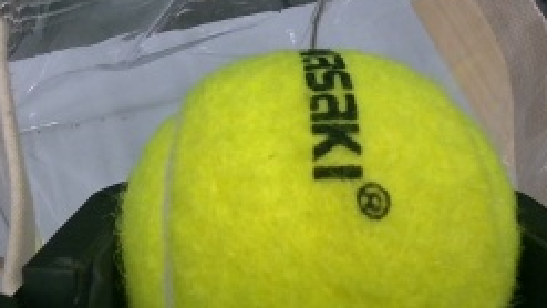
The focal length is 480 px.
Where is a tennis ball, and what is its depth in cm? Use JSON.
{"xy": [320, 233], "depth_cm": 6.1}
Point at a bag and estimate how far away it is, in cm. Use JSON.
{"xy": [78, 38], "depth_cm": 36.6}
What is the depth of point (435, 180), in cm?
6.5
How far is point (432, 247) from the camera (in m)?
0.062
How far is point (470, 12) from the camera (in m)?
0.456
